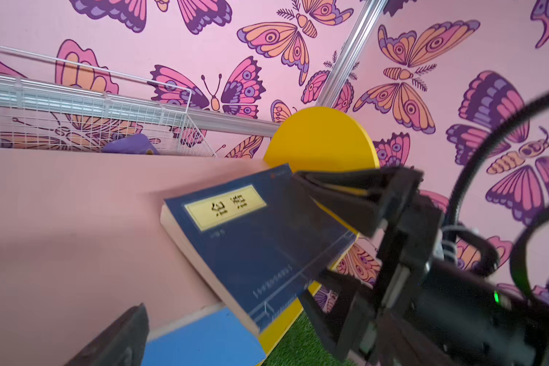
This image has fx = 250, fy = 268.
the navy book @ [250, 230] fingertip range (centimetres): 14.3
